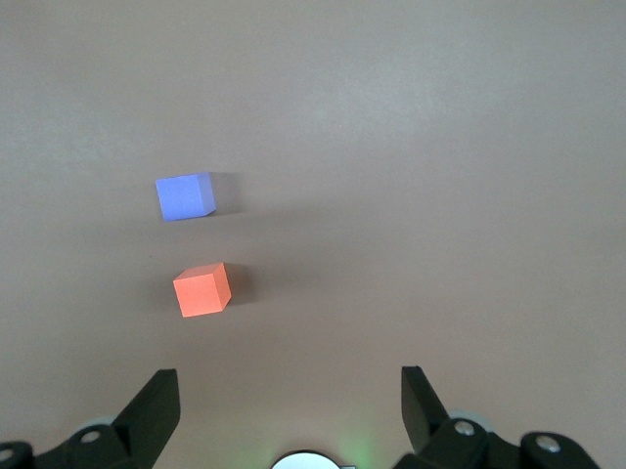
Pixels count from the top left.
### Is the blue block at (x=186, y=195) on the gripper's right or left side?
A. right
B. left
B

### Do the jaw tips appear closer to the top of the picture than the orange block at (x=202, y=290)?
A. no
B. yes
A

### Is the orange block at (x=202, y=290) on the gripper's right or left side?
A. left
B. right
A

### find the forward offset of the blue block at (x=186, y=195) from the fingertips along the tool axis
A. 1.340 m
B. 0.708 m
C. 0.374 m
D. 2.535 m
C

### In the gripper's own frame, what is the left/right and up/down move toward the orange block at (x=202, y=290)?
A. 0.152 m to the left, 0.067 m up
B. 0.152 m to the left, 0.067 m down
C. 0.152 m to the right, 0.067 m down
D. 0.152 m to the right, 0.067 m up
B

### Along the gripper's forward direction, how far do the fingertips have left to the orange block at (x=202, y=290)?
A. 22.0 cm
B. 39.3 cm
B

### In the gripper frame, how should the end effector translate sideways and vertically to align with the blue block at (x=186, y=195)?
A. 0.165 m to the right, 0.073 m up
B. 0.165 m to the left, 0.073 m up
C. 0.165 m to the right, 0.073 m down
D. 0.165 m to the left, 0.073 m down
B

